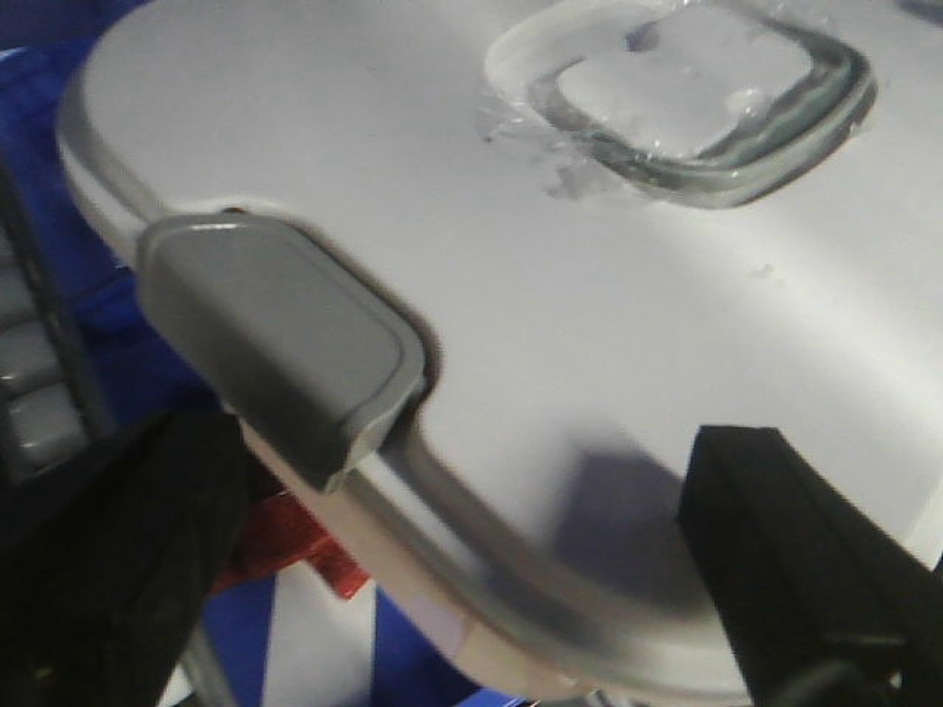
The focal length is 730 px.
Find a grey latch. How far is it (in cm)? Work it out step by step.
Location: (296, 345)
Edges: (214, 388), (336, 262)
Size in pixels = √((336 - 214)² + (388 - 262)²) = 175 px
Physical size ≈ 3.3 cm
Depth = focal length · physical size / size in pixels = 730 · 3.3 / 175 = 13.8 cm
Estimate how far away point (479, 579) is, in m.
0.11
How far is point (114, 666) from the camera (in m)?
0.07
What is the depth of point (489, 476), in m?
0.12
